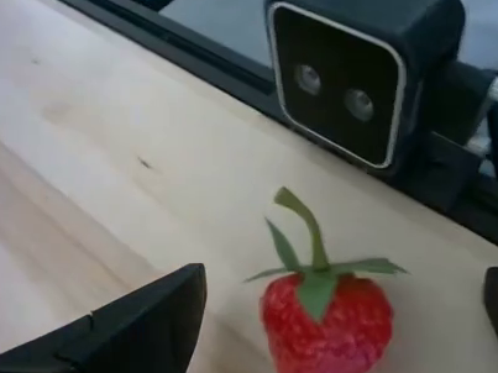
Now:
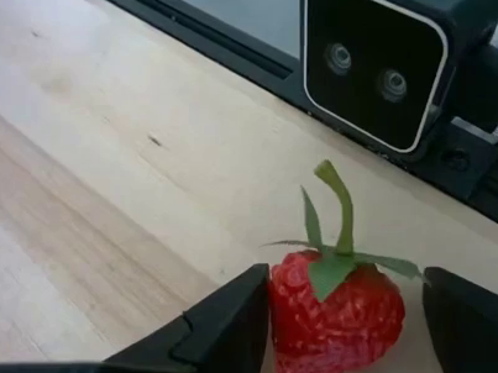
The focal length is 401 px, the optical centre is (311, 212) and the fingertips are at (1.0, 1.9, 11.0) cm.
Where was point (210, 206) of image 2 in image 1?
[195, 226]
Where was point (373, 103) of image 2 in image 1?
[345, 121]
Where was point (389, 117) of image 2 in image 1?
[362, 135]
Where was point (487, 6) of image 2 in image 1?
[443, 27]
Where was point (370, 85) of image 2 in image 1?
[340, 105]
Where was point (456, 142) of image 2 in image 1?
[435, 153]
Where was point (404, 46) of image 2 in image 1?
[364, 67]
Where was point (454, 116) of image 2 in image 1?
[429, 129]
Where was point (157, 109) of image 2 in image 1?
[148, 131]
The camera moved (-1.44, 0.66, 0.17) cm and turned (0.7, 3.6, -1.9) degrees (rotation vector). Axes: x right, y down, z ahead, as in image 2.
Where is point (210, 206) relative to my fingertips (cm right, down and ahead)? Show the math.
Same point in image 1: (195, 226)
Lens distortion: small
Without the rotation = (195, 226) rotated by (-0.7, -3.6, 1.9) degrees = (167, 227)
Shift in x = 167 - 210 = -43 px
Pixels from centre = 167 - 311 = -144 px
Depth = (focal length · move right - pixels from centre · move ahead) / shift = (401 · (-1.44) - (-144) · 0.17) / (-43) = (-577.44 - (-24.48)) / (-43) = -552.96 / (-43) = 12.9 cm
Right of the camera = (x - centre x) · depth / focal length = (210 - 311) · 12.9 / 401 = -3.2 cm
Down from the camera = (y - centre y) · depth / focal length = (206 - 212) · 12.9 / 401 = -0.2 cm
Offset = (right, down, depth) - fingertips = (-3.2, -0.2, 12.9) - (1.0, 1.9, 11.0) = (-4.2, -2.1, 1.9) cm
Between the fingers? no
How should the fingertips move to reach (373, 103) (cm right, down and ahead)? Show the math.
Same point in image 1: (345, 121)
Lens distortion: small
Without the rotation = (345, 121) rotated by (-0.7, -3.6, 1.9) degrees = (323, 127)
Shift in x = 323 - 373 = -50 px
Pixels from centre = 323 - 311 = 12 px
Depth = (focal length · move right - pixels from centre · move ahead) / shift = (401 · (-1.44) - 12 · 0.17) / (-50) = (-577.44 - 2.04) / (-50) = -579.48 / (-50) = 11.6 cm
Right of the camera = (x - centre x) · depth / focal length = (373 - 311) · 11.6 / 401 = 1.8 cm
Down from the camera = (y - centre y) · depth / focal length = (103 - 212) · 11.6 / 401 = -3.2 cm
Offset = (right, down, depth) - fingertips = (1.8, -3.2, 11.6) - (1.0, 1.9, 11.0) = (0.8, -5.1, 0.6) cm
Between the fingers? no
